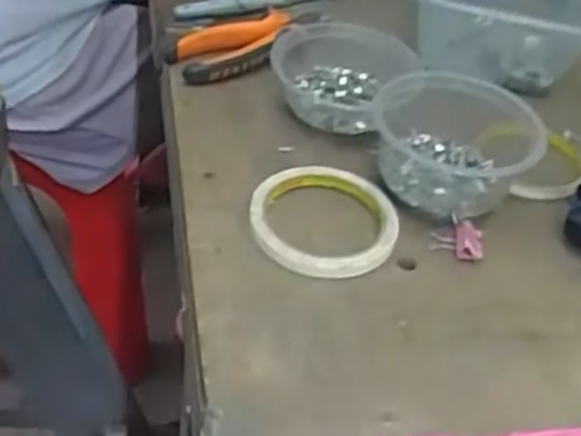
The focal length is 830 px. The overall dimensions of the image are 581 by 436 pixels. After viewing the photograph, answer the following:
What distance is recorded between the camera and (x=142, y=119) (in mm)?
950

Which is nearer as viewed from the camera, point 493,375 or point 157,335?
point 493,375

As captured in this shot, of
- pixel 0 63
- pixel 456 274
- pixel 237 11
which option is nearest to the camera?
pixel 456 274

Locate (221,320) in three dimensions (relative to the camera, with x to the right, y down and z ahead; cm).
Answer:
(-4.0, 5.9, 47.6)

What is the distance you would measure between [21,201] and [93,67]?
217mm

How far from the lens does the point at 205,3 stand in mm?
718

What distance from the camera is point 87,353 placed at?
3.085 feet

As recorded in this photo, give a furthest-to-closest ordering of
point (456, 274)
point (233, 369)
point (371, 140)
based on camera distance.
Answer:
1. point (371, 140)
2. point (456, 274)
3. point (233, 369)

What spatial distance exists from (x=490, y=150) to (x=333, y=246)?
183 millimetres

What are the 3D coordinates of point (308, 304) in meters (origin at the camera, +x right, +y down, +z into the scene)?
(0.010, 0.052, 0.495)

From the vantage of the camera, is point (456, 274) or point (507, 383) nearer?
point (507, 383)

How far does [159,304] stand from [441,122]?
799mm

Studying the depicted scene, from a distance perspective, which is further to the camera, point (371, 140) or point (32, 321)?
point (32, 321)

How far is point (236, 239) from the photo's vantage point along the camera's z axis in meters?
0.53

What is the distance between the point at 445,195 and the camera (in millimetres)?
566

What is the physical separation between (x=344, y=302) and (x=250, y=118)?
0.19 m

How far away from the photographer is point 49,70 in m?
0.88

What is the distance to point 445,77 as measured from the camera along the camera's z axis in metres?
0.60

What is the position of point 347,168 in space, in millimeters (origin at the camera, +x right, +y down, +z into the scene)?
(41, -36, 600)

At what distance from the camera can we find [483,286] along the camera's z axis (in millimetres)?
529

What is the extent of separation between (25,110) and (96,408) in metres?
0.37

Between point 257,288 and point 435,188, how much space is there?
15.0 cm

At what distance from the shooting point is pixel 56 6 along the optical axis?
84.5cm
